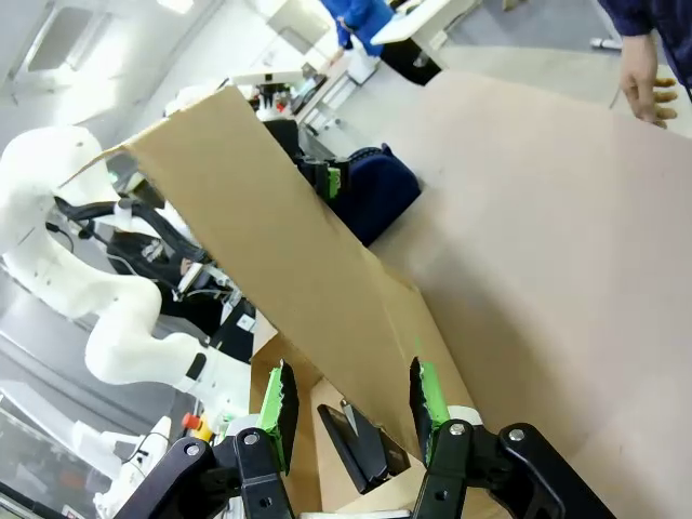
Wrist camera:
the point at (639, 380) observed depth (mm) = 183
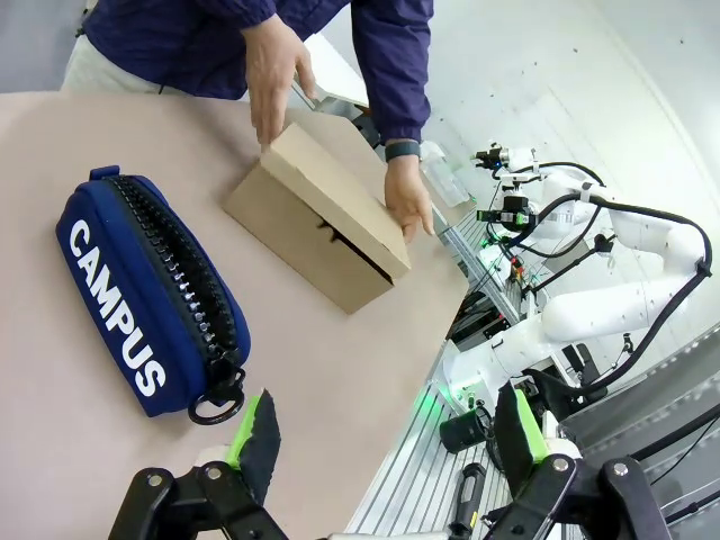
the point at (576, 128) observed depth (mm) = 2863
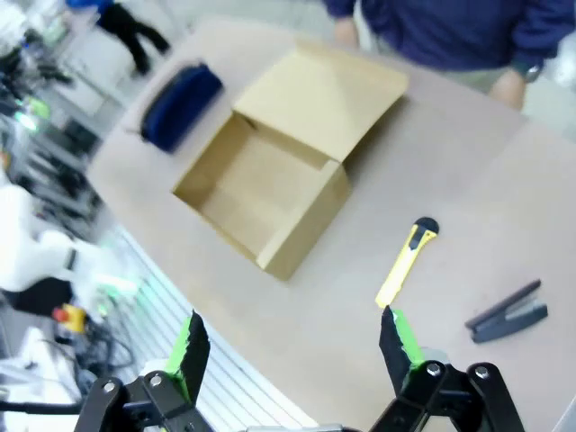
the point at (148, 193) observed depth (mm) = 694
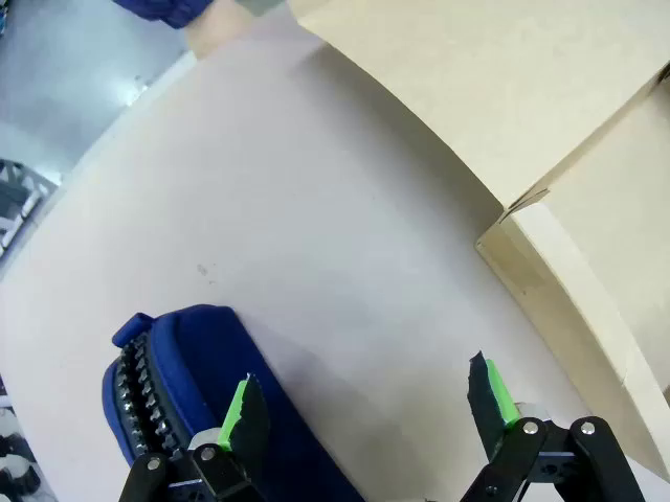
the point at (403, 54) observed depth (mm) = 183
